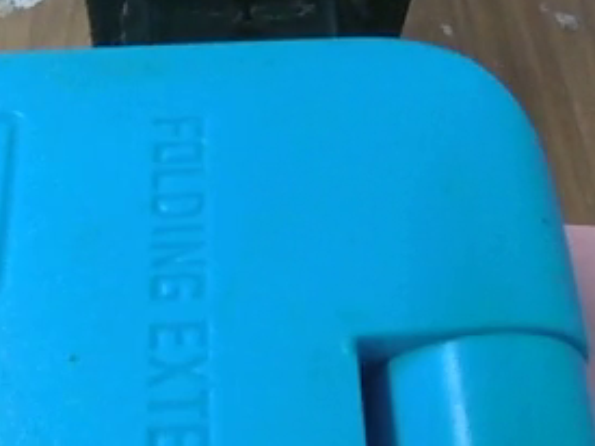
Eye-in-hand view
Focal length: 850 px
How long would a straight line from the surface at (306, 384) to the surface at (410, 59) be in inches? Number only.
Answer: 1.1
the surface at (529, 399) further than 3.1 inches from cam
(Y/N)
Answer: N
how much behind the surface at (115, 70) is the surface at (565, 143)
(Unit: inches) Number only.
Answer: 5.0
how far away is the surface at (256, 399) from the camera in this shot
(Unit: inches) Number only.
Answer: 2.0
Let me know the depth of the surface at (422, 141). (Unit: inches) Number only.
Answer: 2.5
Could you work out the distance between the surface at (529, 399) and the surface at (565, 143) in inches? Number only.
Answer: 5.9
depth from camera for the surface at (306, 384)
(Unit: inches) Number only.
Answer: 2.1
